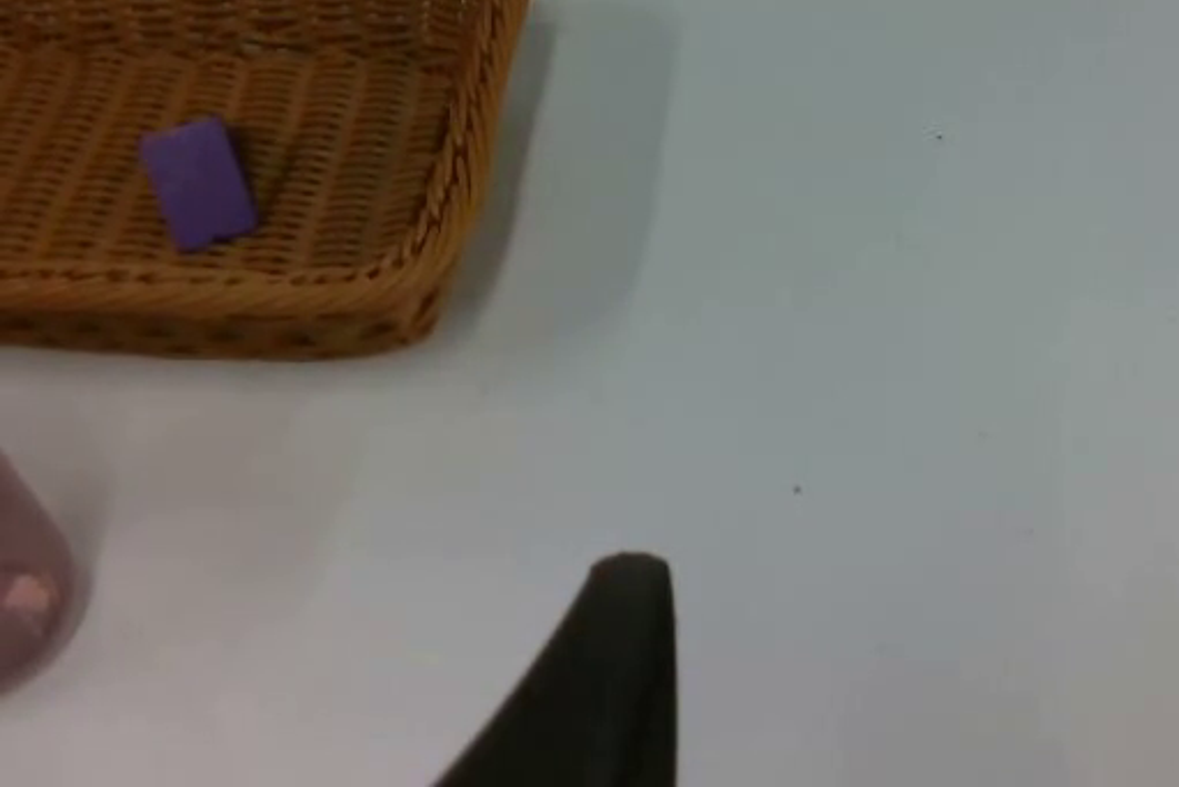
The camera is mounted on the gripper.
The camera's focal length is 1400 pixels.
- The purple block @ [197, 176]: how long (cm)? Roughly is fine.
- It's about 4 centimeters long.
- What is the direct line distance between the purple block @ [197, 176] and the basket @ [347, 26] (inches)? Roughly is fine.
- Roughly 4 inches.
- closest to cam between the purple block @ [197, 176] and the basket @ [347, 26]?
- Closer: the purple block
